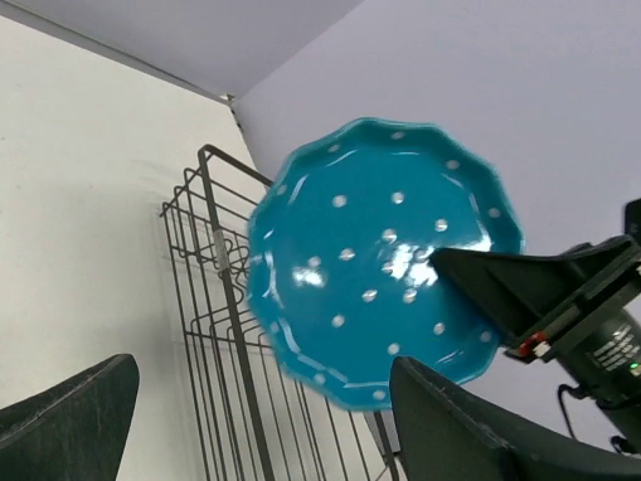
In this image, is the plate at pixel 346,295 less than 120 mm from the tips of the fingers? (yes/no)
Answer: No.
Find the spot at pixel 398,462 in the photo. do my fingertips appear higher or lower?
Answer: Higher.
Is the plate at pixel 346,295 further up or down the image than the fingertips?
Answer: Up.
